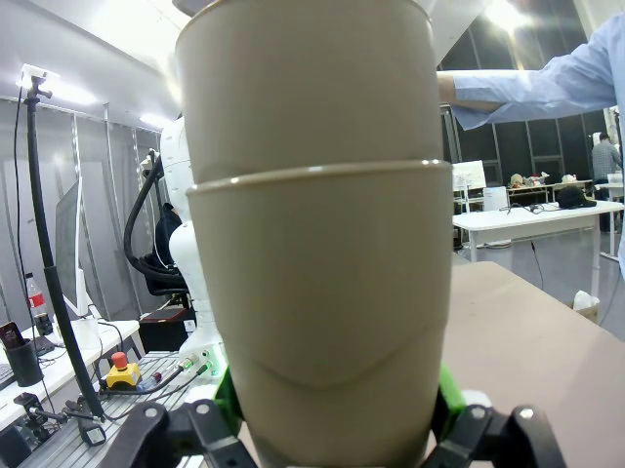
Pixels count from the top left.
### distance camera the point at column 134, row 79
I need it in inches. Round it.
It's roughly 131 in from the lens.

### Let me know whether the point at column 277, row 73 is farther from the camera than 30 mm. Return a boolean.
True

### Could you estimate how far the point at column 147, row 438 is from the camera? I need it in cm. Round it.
8 cm.

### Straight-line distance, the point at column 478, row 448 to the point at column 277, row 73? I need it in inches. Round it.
Somewhere around 4 in.

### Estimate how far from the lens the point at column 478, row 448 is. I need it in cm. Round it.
Roughly 8 cm.

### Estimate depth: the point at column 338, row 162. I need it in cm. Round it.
It's roughly 7 cm from the lens.

